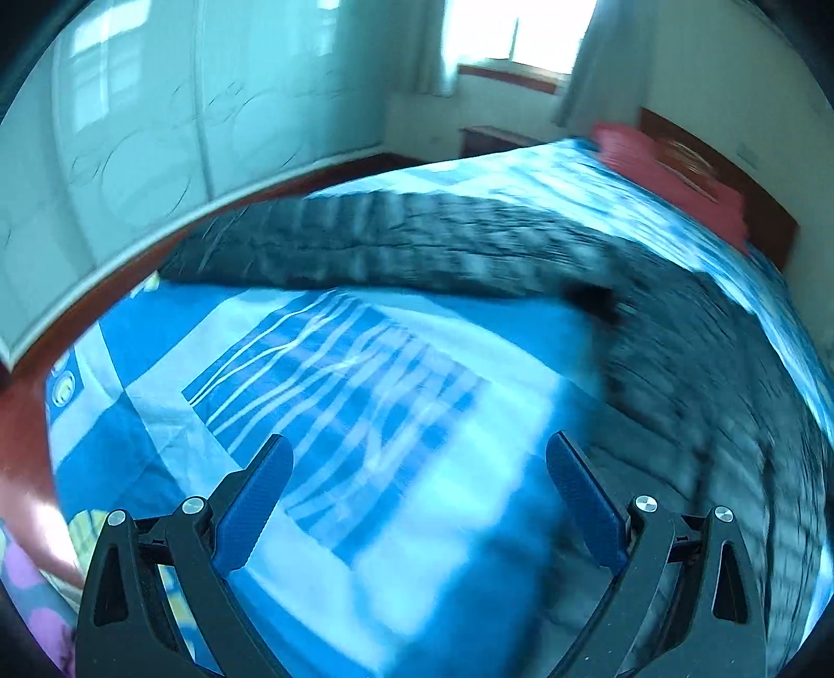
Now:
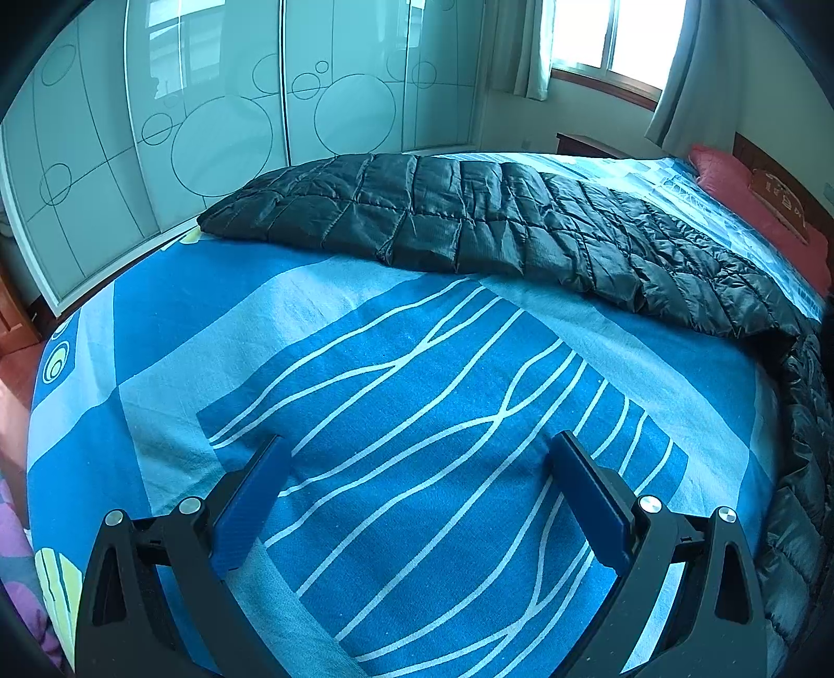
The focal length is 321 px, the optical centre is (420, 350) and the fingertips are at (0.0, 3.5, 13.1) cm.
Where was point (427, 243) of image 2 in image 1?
[307, 271]
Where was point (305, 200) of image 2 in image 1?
[230, 250]
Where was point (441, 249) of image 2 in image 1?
[315, 275]
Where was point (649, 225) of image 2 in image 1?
[487, 222]
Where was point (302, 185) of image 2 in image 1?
[226, 236]
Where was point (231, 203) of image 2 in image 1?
[177, 254]
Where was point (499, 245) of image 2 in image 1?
[354, 265]
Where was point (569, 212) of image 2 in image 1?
[413, 227]
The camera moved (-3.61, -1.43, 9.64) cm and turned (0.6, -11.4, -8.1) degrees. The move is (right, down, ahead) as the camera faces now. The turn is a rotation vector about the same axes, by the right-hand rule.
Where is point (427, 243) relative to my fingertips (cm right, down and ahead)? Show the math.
In image 1: (307, 271)
Lens distortion: too large to triangulate
Depth ≈ 16.1 cm
Right of the camera ≈ 0.3 cm
Down from the camera ≈ -5.6 cm
From the fingertips = (right, down, depth) - fingertips = (0.3, -5.6, 16.1) - (0.0, 3.5, 13.1) = (0.3, -9.1, 3.0) cm
Between the fingers? no
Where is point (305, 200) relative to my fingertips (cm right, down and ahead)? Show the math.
In image 1: (230, 250)
Lens distortion: too large to triangulate
Depth ≈ 18.0 cm
Right of the camera ≈ -7.4 cm
Down from the camera ≈ -9.6 cm
From the fingertips = (right, down, depth) - fingertips = (-7.4, -9.6, 18.0) - (0.0, 3.5, 13.1) = (-7.4, -13.1, 4.9) cm
Between the fingers? no
